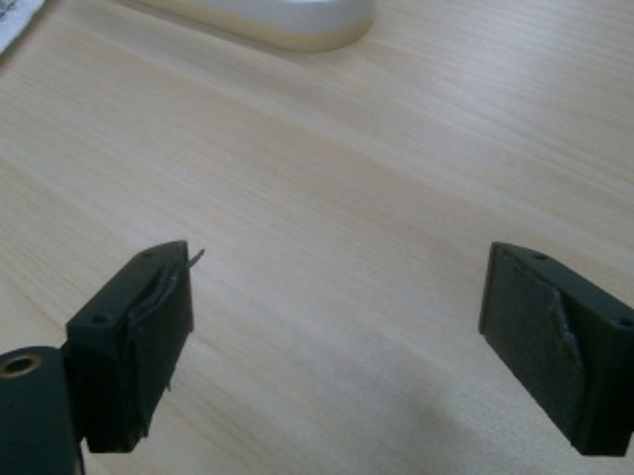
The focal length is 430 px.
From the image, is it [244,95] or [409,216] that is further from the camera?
[244,95]

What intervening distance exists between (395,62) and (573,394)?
0.174 meters

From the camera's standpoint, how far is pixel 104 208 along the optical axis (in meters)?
0.164

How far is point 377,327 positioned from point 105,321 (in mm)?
93

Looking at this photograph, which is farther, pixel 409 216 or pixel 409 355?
pixel 409 216

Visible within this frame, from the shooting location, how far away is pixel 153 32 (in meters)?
0.223

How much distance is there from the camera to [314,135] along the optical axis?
0.599 ft

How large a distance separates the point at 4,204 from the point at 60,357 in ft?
0.454

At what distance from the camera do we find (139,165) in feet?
0.574

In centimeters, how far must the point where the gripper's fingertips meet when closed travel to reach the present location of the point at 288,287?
3.7

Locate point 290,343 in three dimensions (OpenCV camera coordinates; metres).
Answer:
(-0.009, 0.034, 0.136)

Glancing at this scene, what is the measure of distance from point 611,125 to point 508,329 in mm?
140

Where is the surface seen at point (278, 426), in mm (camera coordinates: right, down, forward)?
(-11, 54, 123)

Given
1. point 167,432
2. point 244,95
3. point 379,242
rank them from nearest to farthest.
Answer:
point 167,432 → point 379,242 → point 244,95

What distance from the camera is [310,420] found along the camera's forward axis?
0.124 m

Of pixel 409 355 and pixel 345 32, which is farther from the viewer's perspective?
pixel 345 32

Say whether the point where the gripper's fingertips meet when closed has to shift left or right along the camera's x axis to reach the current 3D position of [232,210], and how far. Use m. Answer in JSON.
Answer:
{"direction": "left", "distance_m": 0.035}

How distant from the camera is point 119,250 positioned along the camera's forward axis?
154 mm

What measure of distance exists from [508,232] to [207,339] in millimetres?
111

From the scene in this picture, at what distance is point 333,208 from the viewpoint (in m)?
0.163

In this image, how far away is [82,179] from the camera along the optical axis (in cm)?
17.1

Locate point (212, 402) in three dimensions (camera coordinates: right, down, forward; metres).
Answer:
(-0.031, 0.049, 0.126)

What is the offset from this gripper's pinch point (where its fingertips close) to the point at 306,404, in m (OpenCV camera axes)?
(-0.007, 0.043, 0.014)

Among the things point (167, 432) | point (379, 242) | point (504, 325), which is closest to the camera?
point (504, 325)

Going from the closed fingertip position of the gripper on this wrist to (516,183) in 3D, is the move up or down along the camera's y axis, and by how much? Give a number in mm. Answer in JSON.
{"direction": "up", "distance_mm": 27}

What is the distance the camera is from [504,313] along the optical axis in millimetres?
92

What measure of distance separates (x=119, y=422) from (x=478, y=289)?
11.7 cm
